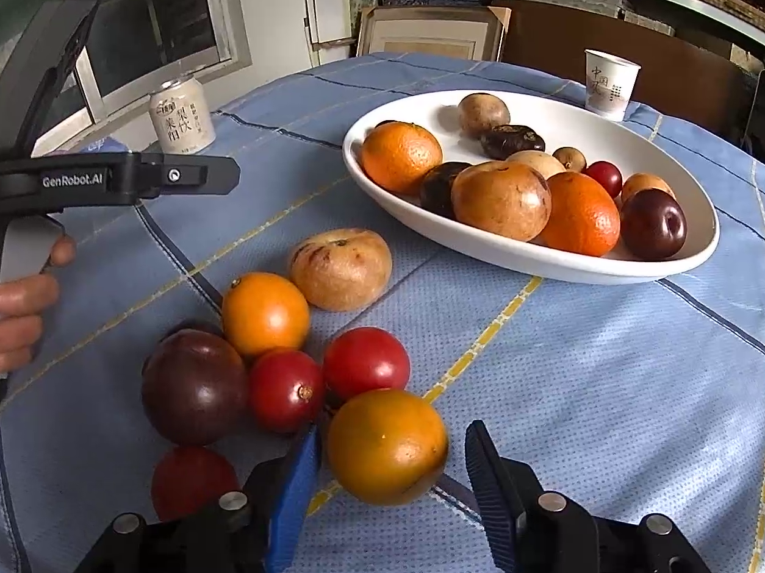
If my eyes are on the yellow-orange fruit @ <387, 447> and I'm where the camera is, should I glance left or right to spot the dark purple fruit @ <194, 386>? Left.
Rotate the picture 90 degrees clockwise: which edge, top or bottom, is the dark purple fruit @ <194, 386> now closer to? Top.
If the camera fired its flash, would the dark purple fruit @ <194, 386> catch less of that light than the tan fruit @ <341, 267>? No.
